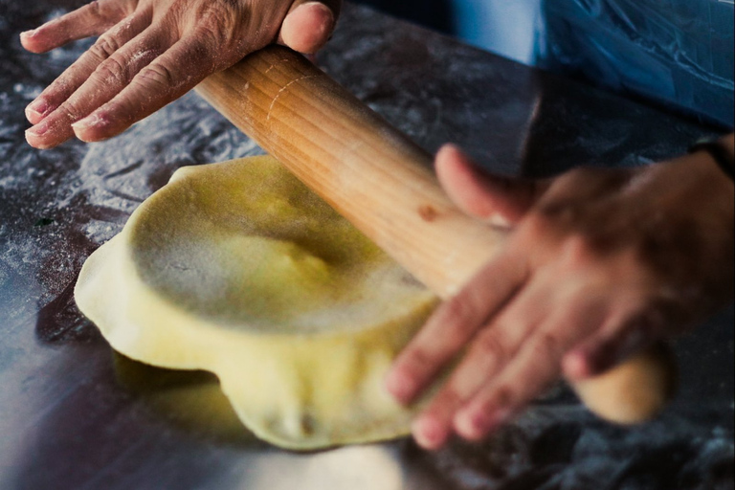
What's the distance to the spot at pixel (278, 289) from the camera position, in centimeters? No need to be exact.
61
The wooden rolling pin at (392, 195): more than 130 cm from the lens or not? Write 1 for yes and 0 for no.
0
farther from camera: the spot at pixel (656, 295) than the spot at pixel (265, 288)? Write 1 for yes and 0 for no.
0
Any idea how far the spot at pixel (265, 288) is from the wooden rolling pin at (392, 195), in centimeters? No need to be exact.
9
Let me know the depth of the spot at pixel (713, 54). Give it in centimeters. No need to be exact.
80
